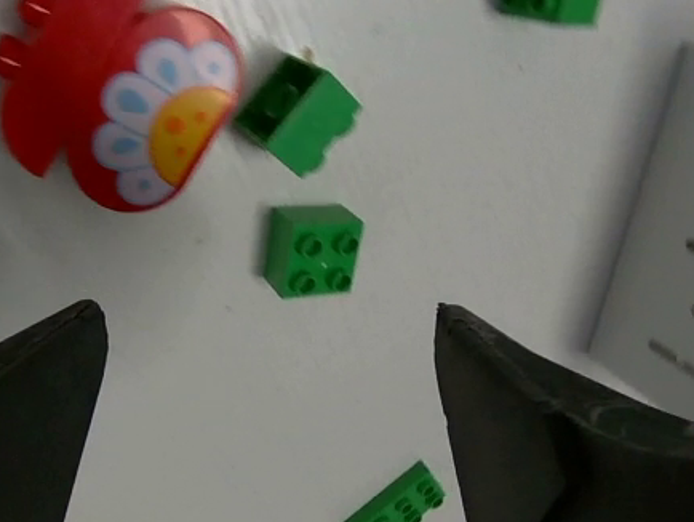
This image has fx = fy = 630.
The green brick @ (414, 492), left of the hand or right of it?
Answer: The green brick @ (414, 492)? right.
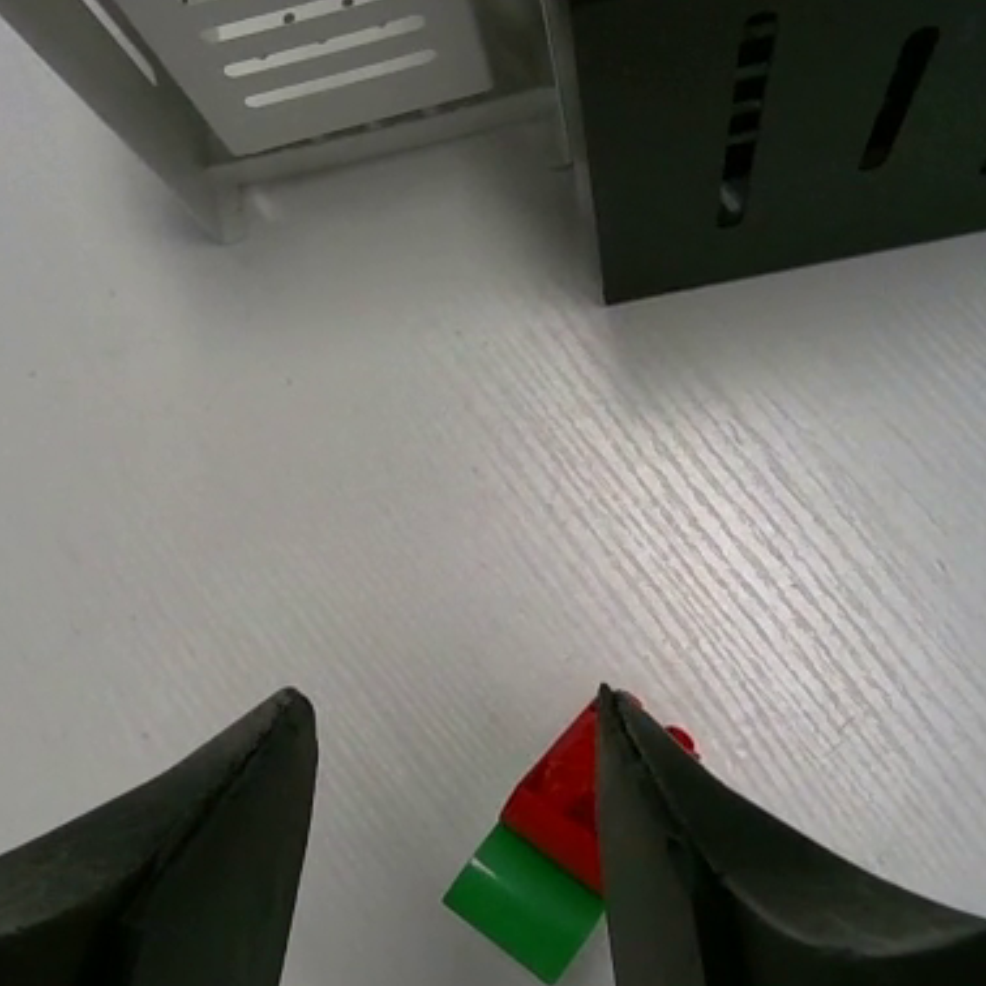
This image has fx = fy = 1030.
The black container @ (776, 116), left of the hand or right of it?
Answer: The black container @ (776, 116)? right.
